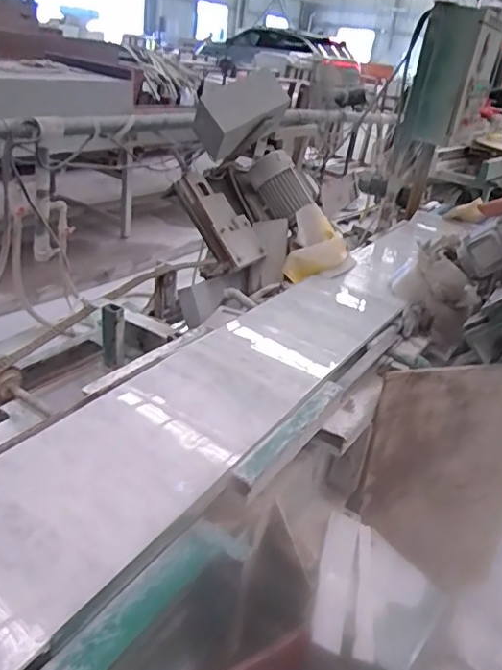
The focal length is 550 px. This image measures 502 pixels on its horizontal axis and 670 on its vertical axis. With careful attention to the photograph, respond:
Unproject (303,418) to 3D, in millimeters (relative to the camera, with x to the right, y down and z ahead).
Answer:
(103, 160, 1061)

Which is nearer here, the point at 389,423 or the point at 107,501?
the point at 107,501

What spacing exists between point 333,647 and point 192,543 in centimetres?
44.6

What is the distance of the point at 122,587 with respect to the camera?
0.734m

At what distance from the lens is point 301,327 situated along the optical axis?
137.9 centimetres

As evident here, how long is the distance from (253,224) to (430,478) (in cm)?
91.5

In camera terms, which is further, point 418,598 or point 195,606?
point 418,598

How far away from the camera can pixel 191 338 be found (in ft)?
4.229

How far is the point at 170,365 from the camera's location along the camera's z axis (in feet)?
3.781

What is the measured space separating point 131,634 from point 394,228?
77.12 inches

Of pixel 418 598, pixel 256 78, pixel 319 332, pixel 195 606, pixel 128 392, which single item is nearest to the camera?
pixel 195 606

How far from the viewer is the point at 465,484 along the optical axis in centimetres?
143.3

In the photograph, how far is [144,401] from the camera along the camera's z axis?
3.439 ft

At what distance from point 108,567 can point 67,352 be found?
159.7 centimetres

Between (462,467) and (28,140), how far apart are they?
1.910m

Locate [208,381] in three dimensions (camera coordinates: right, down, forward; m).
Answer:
(-0.087, 0.095, 1.137)

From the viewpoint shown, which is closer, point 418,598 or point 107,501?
point 107,501

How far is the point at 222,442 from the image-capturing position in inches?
38.50

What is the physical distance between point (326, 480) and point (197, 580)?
60.8 centimetres

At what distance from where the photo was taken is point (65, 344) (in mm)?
2237

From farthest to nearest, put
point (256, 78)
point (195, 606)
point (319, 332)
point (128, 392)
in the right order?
point (256, 78) → point (319, 332) → point (128, 392) → point (195, 606)

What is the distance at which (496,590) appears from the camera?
1615mm

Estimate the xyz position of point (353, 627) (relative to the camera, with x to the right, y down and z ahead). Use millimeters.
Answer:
(203, 574, 1092)
